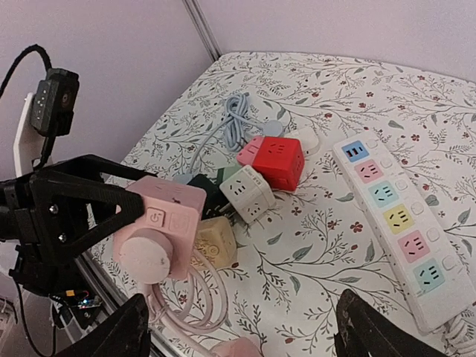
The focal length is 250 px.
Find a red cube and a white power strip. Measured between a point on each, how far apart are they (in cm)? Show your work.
Red cube: at (278, 161), depth ≈ 35.9 cm
White power strip: at (428, 269), depth ≈ 22.4 cm
Gap across the image ≈ 20.9 cm
Depth gap = 35.9 − 22.4 = 13.5 cm
Distance = √(gap across the image² + depth gap²) = √(20.9² + 13.5²) = 24.9 cm
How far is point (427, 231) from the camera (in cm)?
24.9
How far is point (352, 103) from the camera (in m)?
0.46
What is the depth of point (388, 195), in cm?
29.8
